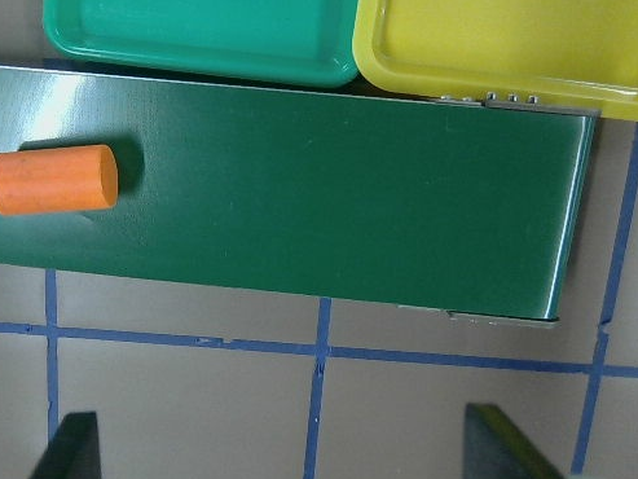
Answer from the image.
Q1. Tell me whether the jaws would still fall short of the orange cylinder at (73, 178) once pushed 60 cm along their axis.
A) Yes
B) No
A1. B

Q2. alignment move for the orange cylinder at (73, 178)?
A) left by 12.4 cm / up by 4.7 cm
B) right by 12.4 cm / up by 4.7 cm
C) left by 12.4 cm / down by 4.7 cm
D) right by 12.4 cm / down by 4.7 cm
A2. A

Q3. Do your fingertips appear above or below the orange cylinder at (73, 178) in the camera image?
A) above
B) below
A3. B

